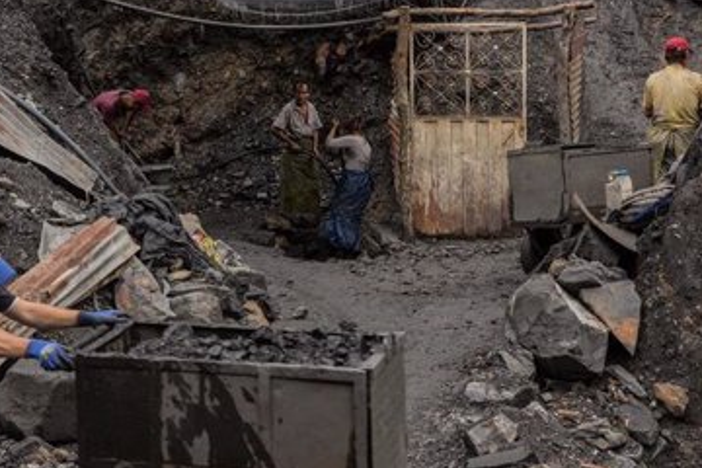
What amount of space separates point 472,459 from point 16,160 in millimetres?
4820

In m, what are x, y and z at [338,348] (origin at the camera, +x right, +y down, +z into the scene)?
(-0.06, 0.50, 5.82)

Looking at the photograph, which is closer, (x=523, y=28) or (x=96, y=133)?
(x=96, y=133)

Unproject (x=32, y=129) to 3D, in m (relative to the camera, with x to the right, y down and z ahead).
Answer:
(-2.70, -0.88, 11.08)

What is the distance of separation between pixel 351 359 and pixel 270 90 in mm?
12532

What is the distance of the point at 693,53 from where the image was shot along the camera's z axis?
58.2 ft

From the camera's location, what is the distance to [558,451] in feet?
27.3

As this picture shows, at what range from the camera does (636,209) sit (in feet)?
34.1

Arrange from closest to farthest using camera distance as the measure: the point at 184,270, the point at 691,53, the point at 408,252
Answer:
the point at 184,270, the point at 408,252, the point at 691,53

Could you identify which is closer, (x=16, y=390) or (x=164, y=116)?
(x=16, y=390)

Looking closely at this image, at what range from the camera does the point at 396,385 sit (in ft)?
19.2

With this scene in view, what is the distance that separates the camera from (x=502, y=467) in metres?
8.06

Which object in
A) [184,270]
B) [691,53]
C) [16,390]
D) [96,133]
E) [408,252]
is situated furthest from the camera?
[691,53]

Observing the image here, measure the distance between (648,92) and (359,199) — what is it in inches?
156

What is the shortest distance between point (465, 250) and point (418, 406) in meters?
5.92

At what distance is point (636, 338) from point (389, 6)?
338 inches

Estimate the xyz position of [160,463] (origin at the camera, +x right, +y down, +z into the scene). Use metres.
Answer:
(-0.81, 0.97, 5.55)

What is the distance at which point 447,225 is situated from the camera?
50.3ft

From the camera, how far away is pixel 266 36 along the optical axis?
17622 millimetres

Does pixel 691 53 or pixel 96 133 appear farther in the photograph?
pixel 691 53

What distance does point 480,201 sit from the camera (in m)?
15.3

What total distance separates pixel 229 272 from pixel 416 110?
691 centimetres

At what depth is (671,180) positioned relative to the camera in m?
10.7
